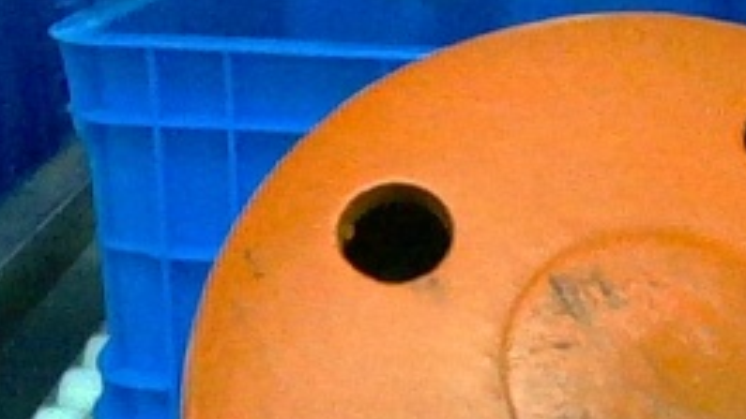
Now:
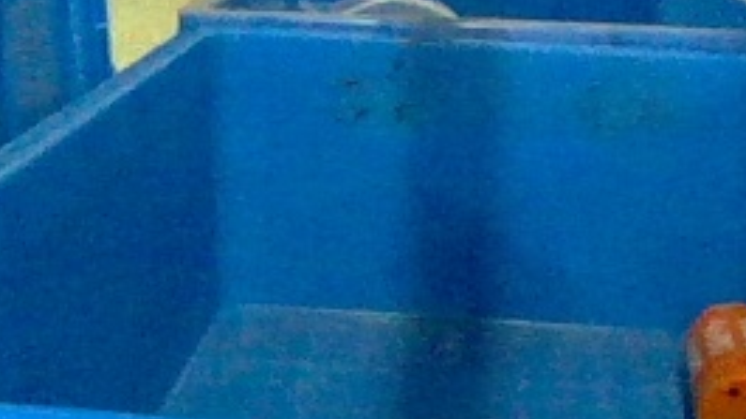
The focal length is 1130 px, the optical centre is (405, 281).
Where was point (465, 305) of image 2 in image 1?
hidden
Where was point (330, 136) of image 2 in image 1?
[372, 14]
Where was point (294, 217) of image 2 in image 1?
hidden
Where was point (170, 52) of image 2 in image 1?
out of view
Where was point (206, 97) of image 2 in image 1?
out of view
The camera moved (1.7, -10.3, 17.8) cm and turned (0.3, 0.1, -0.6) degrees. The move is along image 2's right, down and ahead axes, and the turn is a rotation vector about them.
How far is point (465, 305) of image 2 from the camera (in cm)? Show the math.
Match in image 1: hidden, so can't triangulate
Depth by eye ≈ 63.1 cm
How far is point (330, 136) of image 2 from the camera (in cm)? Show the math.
Match in image 1: (372, 14)
Lens distortion: small
Corrected for the turn = (372, 14) rotated by (-0.3, -0.1, 0.6) degrees = (373, 20)
Parallax in y = 20 - 136 = -116 px
Pixels from centre = 20 - 281 = -261 px
Depth = (focal length * move down - pixels from centre * move ahead) / parallax = (1130 * (-10.3) - (-261) * 17.8) / (-116) = (-11639 - (-4645.8)) / (-116) = -6993.2 / (-116) = 60.3 cm
